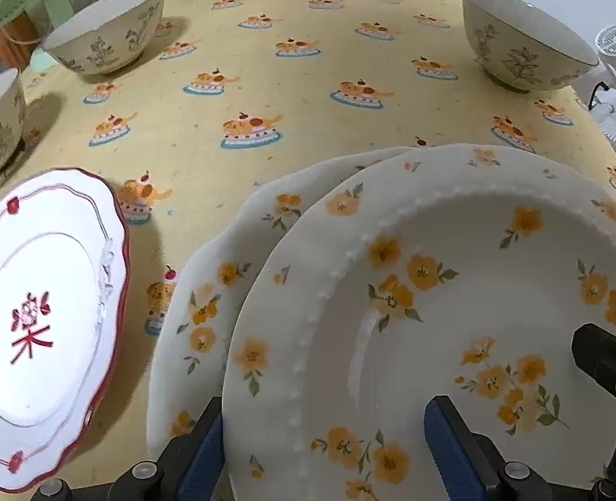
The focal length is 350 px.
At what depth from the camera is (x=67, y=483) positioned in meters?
0.11

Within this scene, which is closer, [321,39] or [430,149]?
[430,149]

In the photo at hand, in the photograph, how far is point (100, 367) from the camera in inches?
4.29

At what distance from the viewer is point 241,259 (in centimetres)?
12.3

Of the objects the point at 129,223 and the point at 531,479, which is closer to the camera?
the point at 531,479

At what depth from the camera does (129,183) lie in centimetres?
19.3

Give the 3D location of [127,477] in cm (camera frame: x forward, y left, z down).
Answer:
(6.2, 4.5, 5.2)

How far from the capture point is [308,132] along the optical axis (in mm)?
204

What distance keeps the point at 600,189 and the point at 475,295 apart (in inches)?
3.21

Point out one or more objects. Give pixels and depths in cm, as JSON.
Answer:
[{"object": "matching plate", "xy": [212, 299], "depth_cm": 11.7}]

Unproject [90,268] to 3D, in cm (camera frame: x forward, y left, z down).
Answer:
(15.5, 11.4, 0.5)

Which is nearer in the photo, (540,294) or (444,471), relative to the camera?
(444,471)

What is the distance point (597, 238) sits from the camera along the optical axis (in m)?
0.11

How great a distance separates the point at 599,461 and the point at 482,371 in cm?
7.0

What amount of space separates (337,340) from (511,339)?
72 millimetres

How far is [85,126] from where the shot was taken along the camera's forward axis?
0.750 feet

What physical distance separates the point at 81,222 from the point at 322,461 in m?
0.16

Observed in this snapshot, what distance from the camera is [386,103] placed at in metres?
0.22
